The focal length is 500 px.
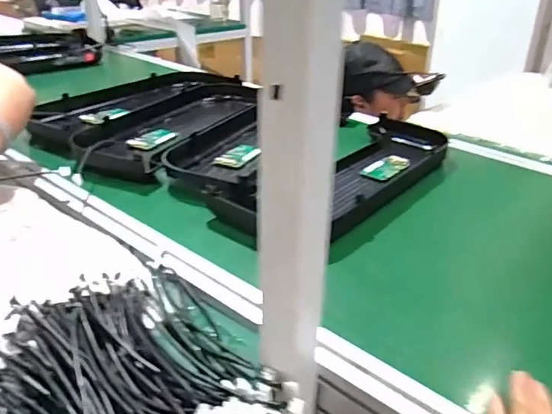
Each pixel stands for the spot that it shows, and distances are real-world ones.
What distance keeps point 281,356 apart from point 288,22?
26.9 cm

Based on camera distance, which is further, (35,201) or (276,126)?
(35,201)

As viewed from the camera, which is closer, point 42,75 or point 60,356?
point 60,356

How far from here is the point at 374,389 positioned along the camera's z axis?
45.3 centimetres

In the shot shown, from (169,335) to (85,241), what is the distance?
0.213 meters

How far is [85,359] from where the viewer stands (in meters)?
0.449

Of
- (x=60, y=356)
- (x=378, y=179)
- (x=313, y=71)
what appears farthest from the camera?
(x=378, y=179)

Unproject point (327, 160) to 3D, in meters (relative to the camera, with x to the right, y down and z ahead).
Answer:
(0.038, -0.034, 0.360)

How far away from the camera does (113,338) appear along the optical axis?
47.1 cm

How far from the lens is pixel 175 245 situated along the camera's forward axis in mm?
649

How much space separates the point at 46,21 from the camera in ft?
7.135

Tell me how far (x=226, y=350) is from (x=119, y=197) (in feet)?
1.240

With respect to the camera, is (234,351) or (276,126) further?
(234,351)

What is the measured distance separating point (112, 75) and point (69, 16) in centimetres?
84.4

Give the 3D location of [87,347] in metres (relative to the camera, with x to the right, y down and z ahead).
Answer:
(-0.165, 0.124, 0.462)

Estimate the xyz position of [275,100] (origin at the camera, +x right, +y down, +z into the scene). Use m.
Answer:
(0.000, -0.071, 0.329)

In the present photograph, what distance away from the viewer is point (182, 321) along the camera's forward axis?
524 mm

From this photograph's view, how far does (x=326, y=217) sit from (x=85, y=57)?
4.514 feet

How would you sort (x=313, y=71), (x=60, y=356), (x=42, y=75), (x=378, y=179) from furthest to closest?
(x=42, y=75) → (x=378, y=179) → (x=60, y=356) → (x=313, y=71)

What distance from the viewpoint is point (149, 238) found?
658 mm

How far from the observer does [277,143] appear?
0.344 metres

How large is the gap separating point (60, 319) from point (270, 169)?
273 mm

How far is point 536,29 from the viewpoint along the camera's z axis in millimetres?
2180
